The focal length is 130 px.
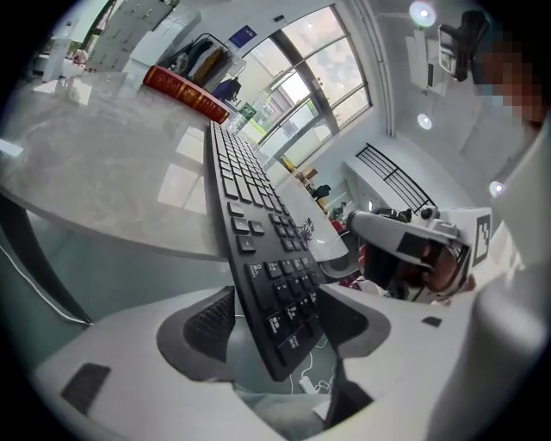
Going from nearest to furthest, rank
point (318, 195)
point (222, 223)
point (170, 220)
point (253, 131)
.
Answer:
point (170, 220) → point (222, 223) → point (253, 131) → point (318, 195)

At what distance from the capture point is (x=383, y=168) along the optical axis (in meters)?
3.713

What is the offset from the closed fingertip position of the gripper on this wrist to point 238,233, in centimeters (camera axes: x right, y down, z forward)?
(-4.1, -4.4, -0.3)

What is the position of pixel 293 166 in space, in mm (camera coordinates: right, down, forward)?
(527, -1891, 4178)

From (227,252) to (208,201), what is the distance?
0.056 meters

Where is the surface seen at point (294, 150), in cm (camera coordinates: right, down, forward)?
(53.1, -233.5, 386.6)

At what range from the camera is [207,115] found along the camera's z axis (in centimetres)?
29.9

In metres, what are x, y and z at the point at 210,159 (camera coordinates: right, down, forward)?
(-0.093, -0.087, 0.158)

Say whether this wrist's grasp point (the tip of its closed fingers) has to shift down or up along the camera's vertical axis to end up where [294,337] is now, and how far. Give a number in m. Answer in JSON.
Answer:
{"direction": "down", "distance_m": 0.033}

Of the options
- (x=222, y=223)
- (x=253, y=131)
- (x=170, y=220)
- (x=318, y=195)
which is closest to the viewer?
(x=170, y=220)

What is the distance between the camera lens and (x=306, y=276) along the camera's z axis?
0.435 feet

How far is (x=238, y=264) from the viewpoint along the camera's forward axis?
0.292 ft

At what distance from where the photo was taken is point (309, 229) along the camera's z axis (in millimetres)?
252

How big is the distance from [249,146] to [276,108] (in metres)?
3.620

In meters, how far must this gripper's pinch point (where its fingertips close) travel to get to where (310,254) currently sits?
0.080

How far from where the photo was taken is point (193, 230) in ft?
0.278

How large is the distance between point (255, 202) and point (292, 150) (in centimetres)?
437.0

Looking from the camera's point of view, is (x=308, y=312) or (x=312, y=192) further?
(x=312, y=192)

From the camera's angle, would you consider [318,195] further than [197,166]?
Yes

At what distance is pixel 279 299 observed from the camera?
9.2 cm

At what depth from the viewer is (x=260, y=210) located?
15.5 cm

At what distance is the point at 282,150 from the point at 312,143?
111.8 cm

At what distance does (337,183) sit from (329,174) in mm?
930

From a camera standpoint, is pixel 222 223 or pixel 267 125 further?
pixel 267 125

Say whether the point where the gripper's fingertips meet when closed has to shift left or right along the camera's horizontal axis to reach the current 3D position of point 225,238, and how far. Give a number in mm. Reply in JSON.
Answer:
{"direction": "left", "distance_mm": 49}

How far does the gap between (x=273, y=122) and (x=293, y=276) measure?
155.93 inches

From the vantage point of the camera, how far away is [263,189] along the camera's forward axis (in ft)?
0.638
